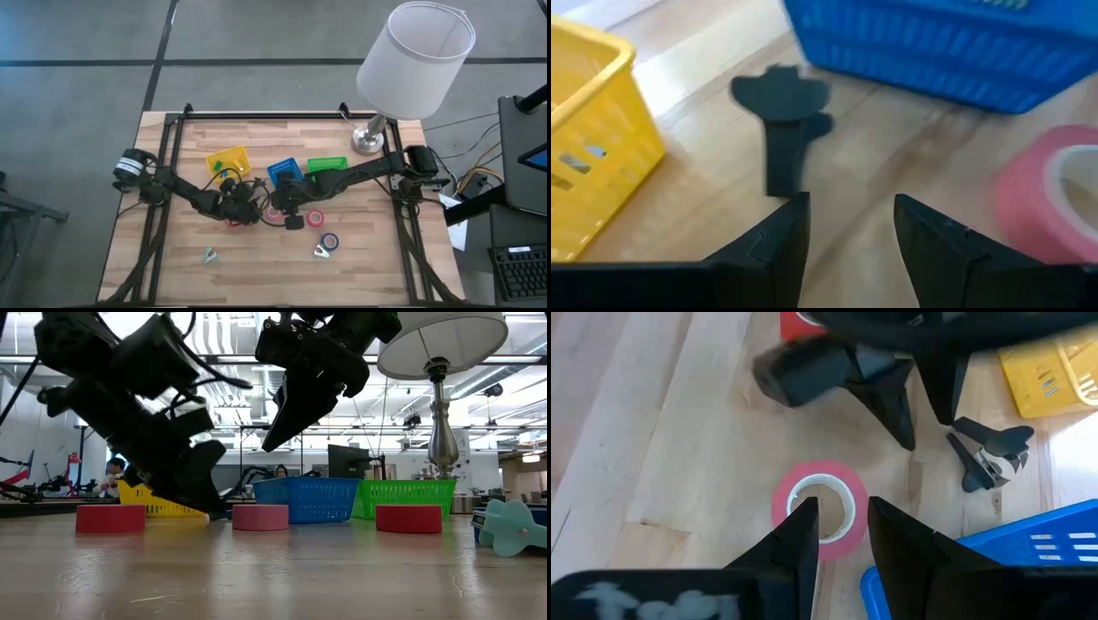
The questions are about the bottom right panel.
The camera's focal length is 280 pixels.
<question>Which sits closer to the camera, the spot at pixel (804, 486) or the spot at pixel (768, 599), in this frame?</question>
<answer>spot at pixel (768, 599)</answer>
<question>Which sits closer to the camera, the spot at pixel (590, 475) or the spot at pixel (989, 402), in this frame?</question>
<answer>spot at pixel (590, 475)</answer>
<question>For this image, determine the depth of the spot at pixel (585, 334). Use mm. Leave out the unit.</question>
<answer>210</answer>
<question>Any idea how far the spot at pixel (662, 506) is from the spot at pixel (835, 591)? Use mm. Leave out the unit.</question>
<answer>129</answer>
